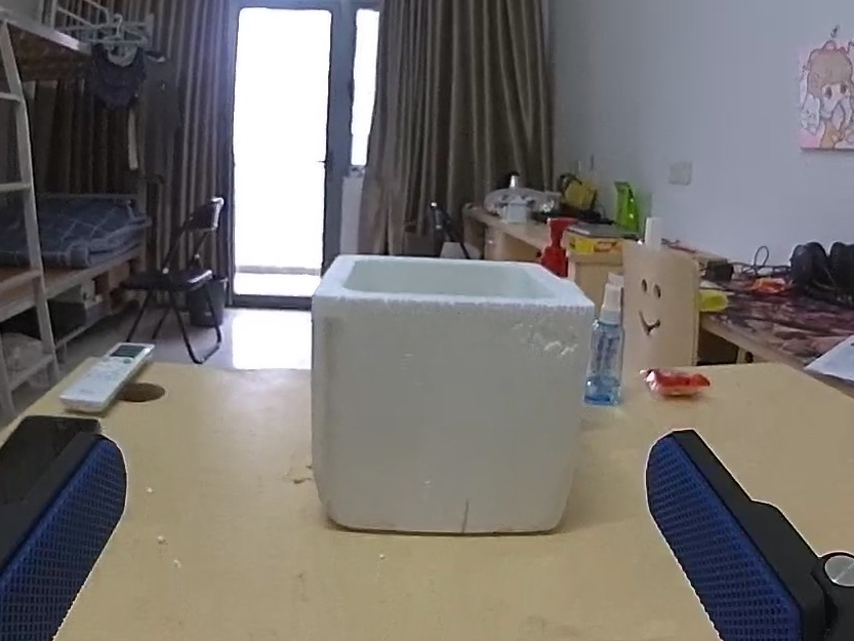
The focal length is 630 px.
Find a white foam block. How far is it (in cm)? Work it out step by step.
Position in the image: (444, 368)
Edges: (312, 391), (581, 401)
Size in the image = √((581 − 312)² + (401 − 391)²) = 269 px
Physical size ≈ 16.7 cm
Distance from the camera = focal length × physical size / size in the image = 630 × 16.7 / 269 = 39.1 cm
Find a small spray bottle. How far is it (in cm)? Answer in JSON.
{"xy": [604, 382], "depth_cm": 63.2}
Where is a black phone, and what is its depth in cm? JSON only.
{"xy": [34, 442], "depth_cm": 44.2}
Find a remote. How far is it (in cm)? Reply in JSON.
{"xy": [103, 382], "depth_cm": 57.8}
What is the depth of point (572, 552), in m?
0.366
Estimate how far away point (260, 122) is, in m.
3.917
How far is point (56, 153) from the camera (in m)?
3.684
